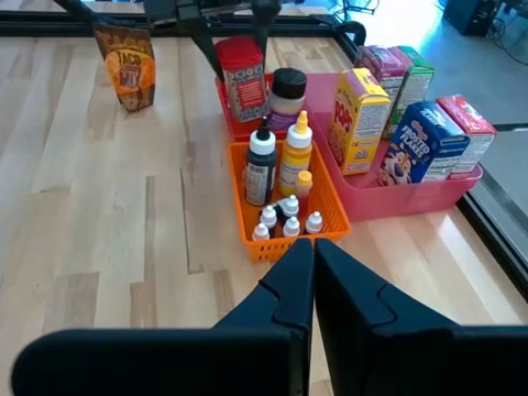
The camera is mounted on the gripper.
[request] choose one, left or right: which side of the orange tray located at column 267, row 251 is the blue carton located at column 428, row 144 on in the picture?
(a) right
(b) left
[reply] a
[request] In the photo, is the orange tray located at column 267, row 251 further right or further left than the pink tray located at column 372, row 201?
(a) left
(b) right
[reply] a
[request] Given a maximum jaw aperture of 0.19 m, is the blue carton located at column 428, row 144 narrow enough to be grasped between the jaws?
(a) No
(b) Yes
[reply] b
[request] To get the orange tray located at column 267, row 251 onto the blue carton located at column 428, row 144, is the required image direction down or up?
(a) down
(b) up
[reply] b
